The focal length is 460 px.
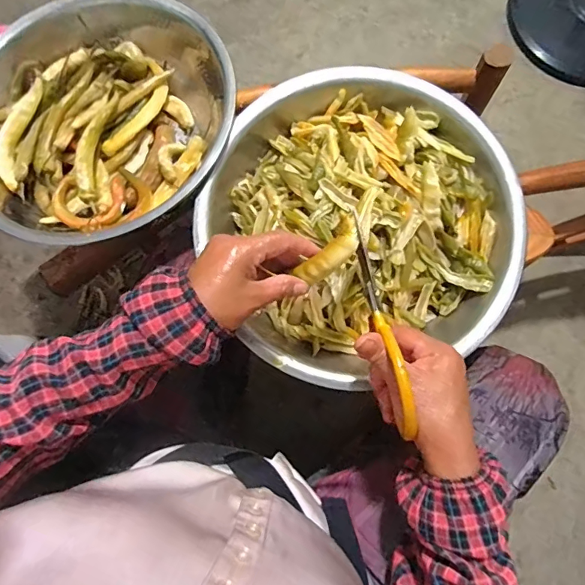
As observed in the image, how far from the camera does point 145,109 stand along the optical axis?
60.3 cm

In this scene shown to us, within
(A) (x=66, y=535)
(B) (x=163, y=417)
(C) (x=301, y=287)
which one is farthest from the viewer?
(B) (x=163, y=417)

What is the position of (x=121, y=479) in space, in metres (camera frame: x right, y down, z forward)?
(-0.128, 0.140, 0.342)

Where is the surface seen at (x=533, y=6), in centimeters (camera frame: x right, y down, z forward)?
(60.8, -72.2, 115.0)

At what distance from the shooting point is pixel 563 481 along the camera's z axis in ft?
2.88

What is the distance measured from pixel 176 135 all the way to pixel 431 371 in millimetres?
477

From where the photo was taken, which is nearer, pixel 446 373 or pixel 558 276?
pixel 446 373

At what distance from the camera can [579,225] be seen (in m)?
0.74

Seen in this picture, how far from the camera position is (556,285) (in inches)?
38.14

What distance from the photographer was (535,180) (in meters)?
0.62

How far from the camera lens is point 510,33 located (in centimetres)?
110.2

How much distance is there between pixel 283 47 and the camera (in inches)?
44.30

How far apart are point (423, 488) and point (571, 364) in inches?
29.11

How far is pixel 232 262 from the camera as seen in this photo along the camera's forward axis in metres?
0.36

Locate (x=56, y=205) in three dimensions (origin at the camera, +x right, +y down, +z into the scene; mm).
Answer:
(-286, -105, 551)

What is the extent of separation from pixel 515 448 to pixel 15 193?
2.086 ft

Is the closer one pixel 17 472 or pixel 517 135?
pixel 17 472

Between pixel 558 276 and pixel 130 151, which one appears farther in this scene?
pixel 558 276

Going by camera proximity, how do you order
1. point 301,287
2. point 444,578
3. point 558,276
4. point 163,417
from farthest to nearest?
point 558,276 → point 163,417 → point 301,287 → point 444,578

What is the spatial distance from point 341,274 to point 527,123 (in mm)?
850

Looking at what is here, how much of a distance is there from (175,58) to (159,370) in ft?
1.54

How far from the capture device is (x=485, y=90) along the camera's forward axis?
66.2 centimetres

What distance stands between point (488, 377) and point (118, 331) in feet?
1.22
